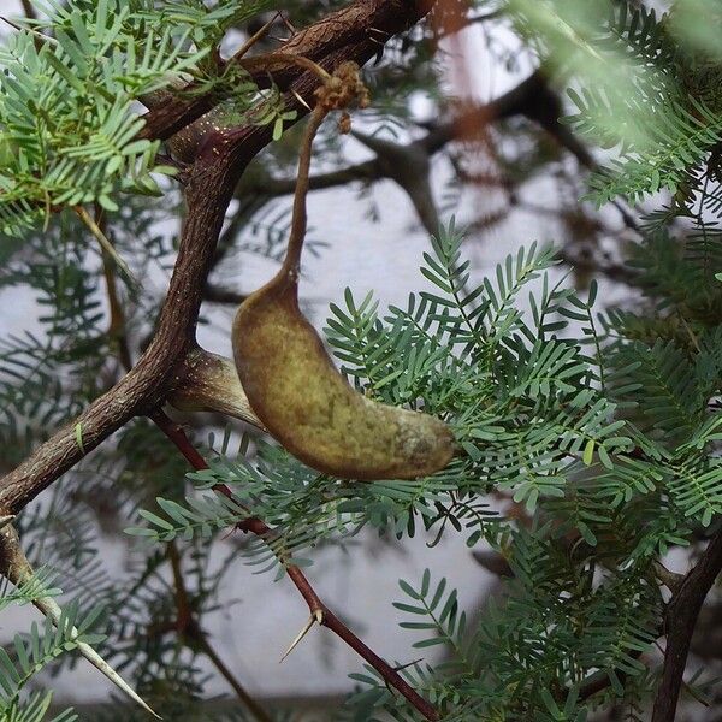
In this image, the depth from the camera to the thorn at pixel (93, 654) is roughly 0.352 meters.
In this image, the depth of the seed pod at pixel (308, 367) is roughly 0.303 meters.
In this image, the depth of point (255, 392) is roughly 0.304 meters.
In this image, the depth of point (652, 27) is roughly 0.373 meters.
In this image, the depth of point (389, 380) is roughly 0.365 meters.
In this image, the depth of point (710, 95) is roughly 0.376 meters.
